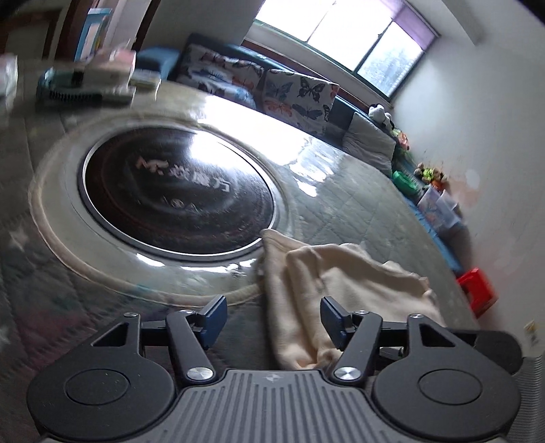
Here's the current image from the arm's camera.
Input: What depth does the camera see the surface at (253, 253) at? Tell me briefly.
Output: The range from the camera to the surface at (253, 253) is 23.5 cm.
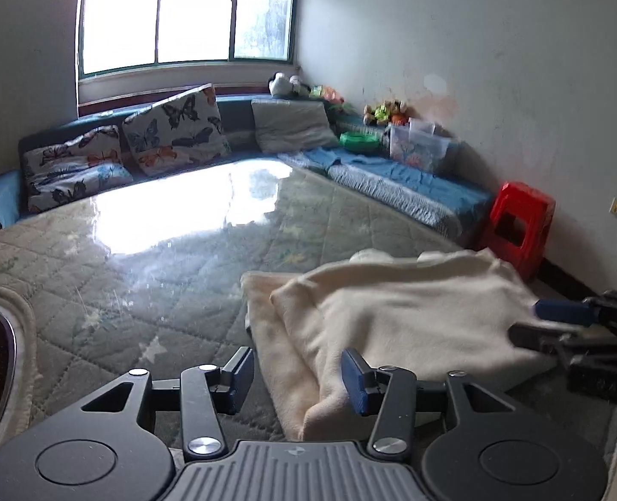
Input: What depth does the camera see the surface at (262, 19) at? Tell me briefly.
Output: The range from the camera to the surface at (262, 19) is 244.6 cm.
